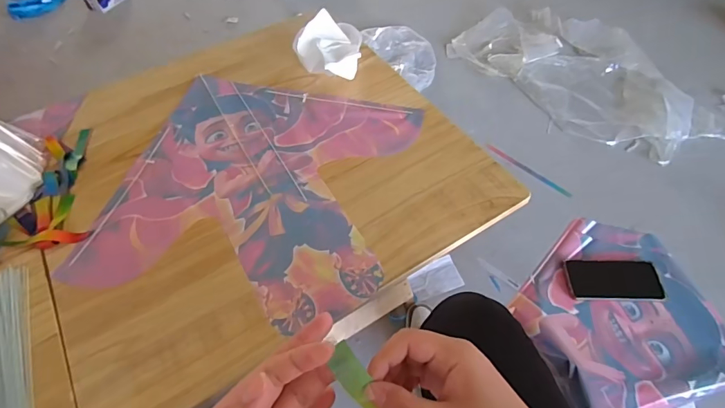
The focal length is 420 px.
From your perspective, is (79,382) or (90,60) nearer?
(79,382)

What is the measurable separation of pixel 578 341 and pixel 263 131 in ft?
2.248

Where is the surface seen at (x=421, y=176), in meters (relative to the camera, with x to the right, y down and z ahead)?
(0.109, -0.050, 0.770)

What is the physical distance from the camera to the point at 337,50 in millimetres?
910

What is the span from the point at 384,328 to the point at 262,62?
0.742 meters

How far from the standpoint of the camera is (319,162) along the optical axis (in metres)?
0.801

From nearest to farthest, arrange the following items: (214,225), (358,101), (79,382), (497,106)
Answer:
(79,382)
(214,225)
(358,101)
(497,106)

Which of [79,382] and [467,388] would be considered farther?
[79,382]

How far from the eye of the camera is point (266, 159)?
80.6 cm

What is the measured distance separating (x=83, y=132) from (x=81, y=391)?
1.698 ft

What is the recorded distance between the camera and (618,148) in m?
1.427

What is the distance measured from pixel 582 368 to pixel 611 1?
1791 millimetres

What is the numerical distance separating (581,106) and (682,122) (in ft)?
1.022

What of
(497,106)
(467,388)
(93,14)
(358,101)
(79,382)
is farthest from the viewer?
(93,14)

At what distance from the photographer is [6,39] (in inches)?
71.13

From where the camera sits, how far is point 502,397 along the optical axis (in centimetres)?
28.8

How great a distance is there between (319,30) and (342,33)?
63 mm

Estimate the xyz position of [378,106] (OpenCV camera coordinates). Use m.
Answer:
(0.033, -0.206, 0.882)

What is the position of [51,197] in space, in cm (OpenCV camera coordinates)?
(-56.5, -1.2, 76.1)

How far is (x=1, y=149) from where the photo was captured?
30.02 inches

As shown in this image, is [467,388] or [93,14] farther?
[93,14]

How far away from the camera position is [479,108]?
64.59 inches

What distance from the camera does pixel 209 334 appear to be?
2.045ft
